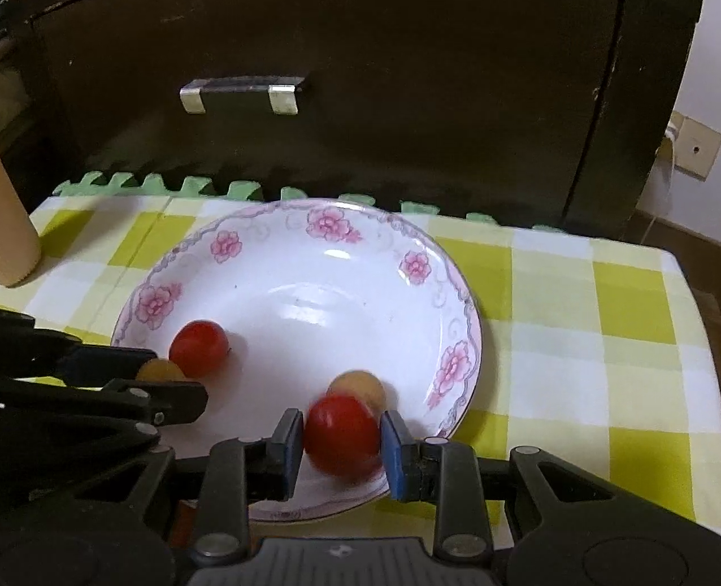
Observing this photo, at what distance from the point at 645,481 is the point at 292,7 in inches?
13.03

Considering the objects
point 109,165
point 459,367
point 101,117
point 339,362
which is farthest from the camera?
point 109,165

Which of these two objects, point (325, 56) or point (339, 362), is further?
point (325, 56)

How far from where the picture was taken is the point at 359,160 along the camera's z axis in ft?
0.943

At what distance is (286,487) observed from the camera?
0.313 feet

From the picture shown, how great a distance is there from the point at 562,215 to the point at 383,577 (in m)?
0.276

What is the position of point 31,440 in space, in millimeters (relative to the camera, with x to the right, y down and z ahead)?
(-76, 33, 71)

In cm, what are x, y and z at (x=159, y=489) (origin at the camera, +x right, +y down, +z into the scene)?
(-3.9, 3.8, 6.9)

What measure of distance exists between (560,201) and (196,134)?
277mm

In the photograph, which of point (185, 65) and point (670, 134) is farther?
point (670, 134)

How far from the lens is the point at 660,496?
0.507 feet

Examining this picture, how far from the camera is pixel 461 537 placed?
0.058 m

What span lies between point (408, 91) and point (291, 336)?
0.540 feet

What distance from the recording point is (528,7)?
0.178 metres

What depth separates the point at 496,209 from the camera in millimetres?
283

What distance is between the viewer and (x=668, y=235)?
620mm

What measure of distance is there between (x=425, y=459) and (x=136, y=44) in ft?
1.103

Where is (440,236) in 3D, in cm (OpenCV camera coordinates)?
(5.2, -3.7, 26.9)

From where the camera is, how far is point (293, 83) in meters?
0.243

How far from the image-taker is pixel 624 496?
6.1cm

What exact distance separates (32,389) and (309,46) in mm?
240

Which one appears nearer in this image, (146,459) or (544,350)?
(146,459)

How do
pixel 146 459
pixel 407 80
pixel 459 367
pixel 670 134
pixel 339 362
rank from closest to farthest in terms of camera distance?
pixel 146 459 → pixel 459 367 → pixel 339 362 → pixel 407 80 → pixel 670 134
